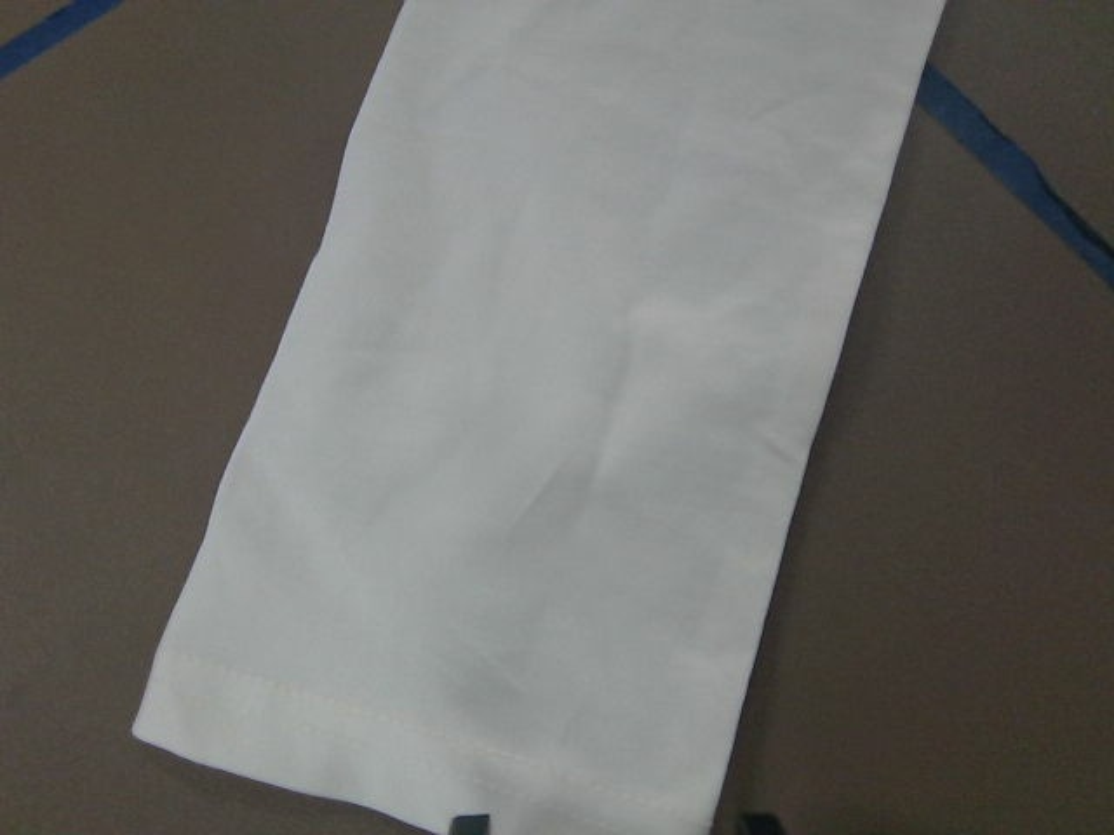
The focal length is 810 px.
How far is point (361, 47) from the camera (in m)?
0.214
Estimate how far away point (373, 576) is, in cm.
17.4
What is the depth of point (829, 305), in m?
0.183
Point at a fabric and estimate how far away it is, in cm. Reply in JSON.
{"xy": [477, 592], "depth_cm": 17.0}
